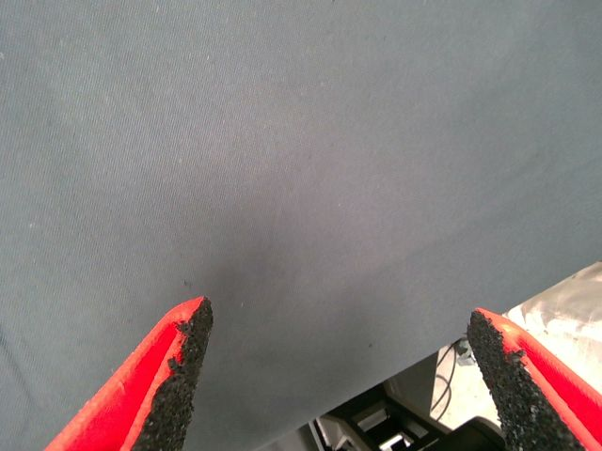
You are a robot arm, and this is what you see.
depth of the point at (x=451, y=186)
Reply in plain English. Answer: I'd estimate 7.6 in.
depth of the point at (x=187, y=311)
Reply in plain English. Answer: I'd estimate 3.4 in.
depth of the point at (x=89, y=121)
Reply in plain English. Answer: I'd estimate 5.4 in.
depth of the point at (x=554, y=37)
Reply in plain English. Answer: I'd estimate 8.1 in.
